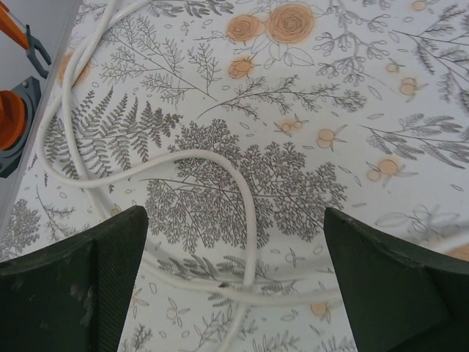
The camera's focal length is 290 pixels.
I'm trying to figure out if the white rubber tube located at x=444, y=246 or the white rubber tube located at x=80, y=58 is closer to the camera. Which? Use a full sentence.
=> Of the white rubber tube located at x=444, y=246 and the white rubber tube located at x=80, y=58, the shallower in depth is the white rubber tube located at x=444, y=246.
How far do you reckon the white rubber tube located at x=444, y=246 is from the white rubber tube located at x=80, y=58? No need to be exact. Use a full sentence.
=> Going straight from the white rubber tube located at x=444, y=246 to the white rubber tube located at x=80, y=58 covers 0.35 m.
